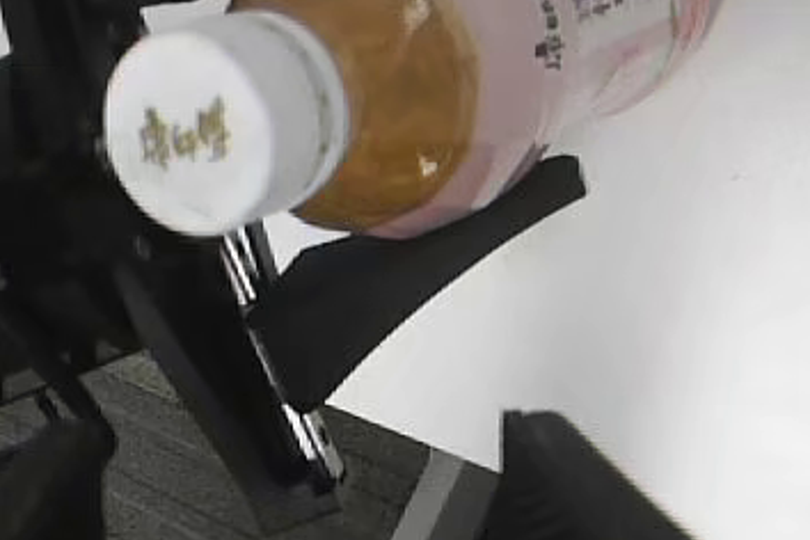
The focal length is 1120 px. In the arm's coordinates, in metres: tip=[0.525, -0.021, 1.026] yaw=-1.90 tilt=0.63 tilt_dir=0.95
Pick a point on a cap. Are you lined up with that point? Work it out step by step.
Cap: at (223, 122)
Going straight down, the gripper lands at: (785, 170)
Error right in the image ≈ -0.038 m
Error up in the image ≈ 0.034 m
Image right, in the arm's axes = (cos(yaw), sin(yaw)) = (cos(-1.90), sin(-1.90)) = (-0.323, -0.946)
Image up, in the arm's axes = (-sin(yaw), cos(yaw)) = (0.946, -0.323)
Move = error right * image right + error up * image up = -0.038 * (-0.323, -0.946) + 0.034 * (0.946, -0.323) = (0.044, 0.025) m
Goal = tip + move = (0.525, -0.021) + (0.044, 0.025) = (0.569, 0.004) m
Distance to move = sqrt(0.044^2 + 0.025^2) = 0.051 m
Lined up (within 0.02 m)? 0.051 >= 0.02, so no
